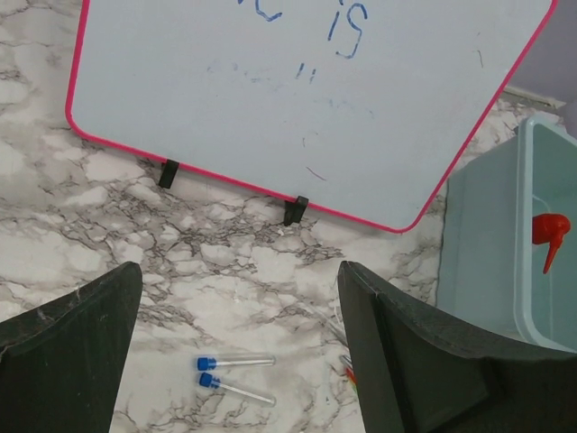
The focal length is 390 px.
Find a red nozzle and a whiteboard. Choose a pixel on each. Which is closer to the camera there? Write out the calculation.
Red nozzle: pixel (550, 223), depth ~ 44.3 cm
Whiteboard: pixel (316, 99), depth ~ 39.9 cm
Depths: 39.9 < 44.3
Answer: whiteboard
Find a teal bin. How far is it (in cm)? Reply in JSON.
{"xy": [566, 310], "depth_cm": 54.1}
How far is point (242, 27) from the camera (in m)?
0.357
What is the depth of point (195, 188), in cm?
44.2
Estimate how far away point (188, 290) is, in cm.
41.0
